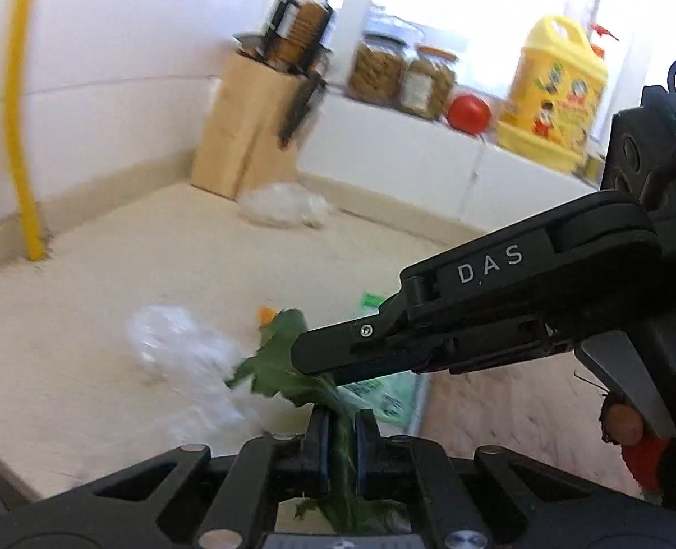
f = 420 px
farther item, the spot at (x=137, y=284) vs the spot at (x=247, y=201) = spot at (x=247, y=201)
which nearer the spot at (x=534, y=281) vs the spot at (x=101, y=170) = spot at (x=534, y=281)
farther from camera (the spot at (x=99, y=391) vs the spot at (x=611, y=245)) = spot at (x=99, y=391)
